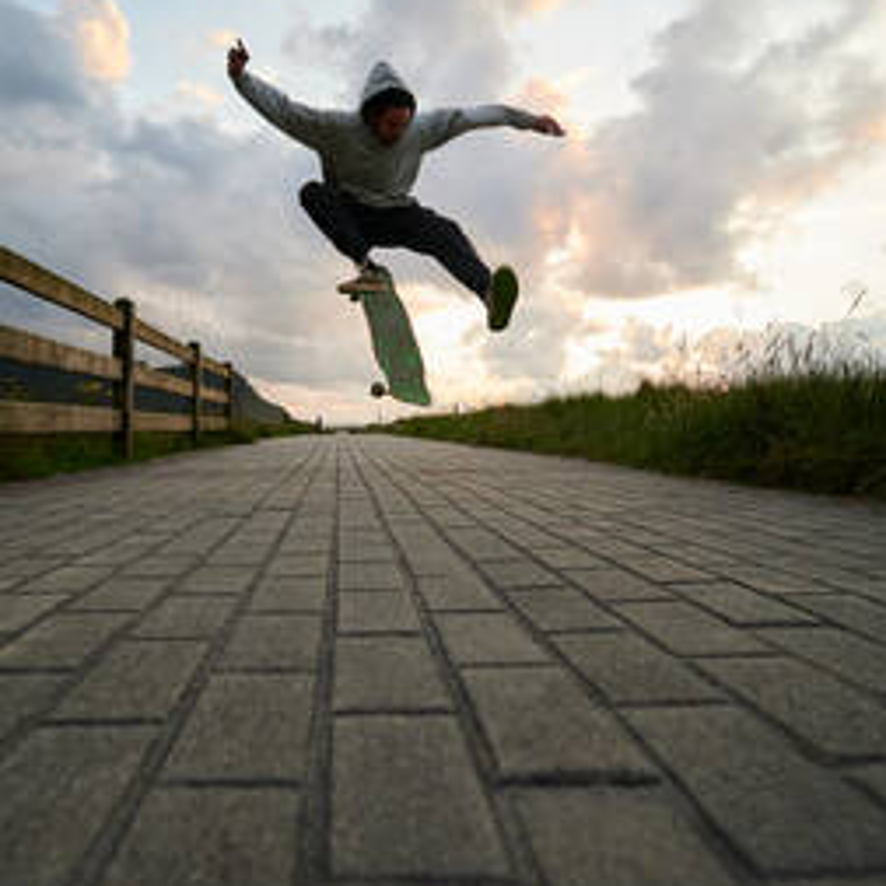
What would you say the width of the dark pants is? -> roughly 33cm
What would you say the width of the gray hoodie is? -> roughly 55cm
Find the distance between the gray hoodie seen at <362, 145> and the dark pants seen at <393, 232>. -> roughly 41cm
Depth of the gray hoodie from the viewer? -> roughly 341cm
